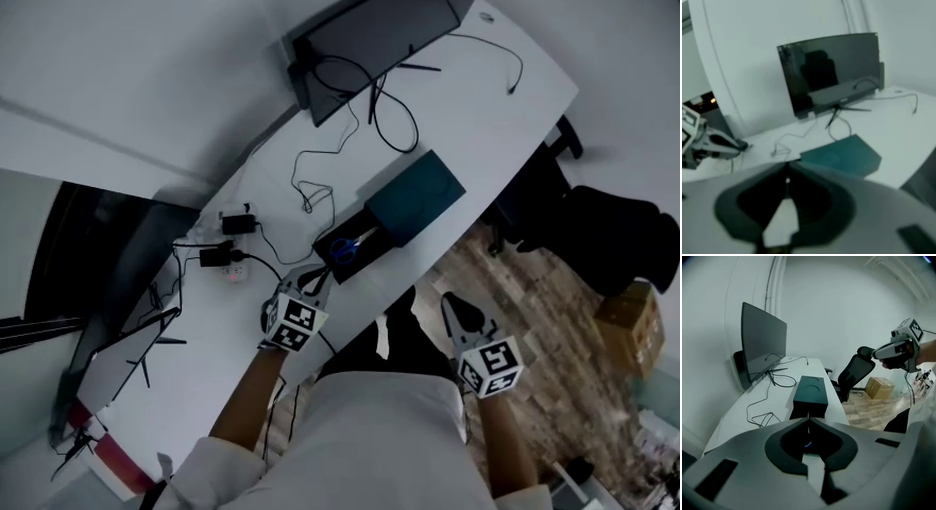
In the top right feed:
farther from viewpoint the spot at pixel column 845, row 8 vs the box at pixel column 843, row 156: the spot at pixel column 845, row 8
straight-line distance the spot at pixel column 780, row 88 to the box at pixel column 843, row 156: 572 millimetres
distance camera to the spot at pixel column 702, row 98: 653 millimetres
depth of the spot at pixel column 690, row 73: 531 millimetres
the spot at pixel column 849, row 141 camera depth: 445 millimetres
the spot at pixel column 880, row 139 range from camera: 507 millimetres
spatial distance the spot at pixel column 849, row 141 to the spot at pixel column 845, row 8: 960 millimetres
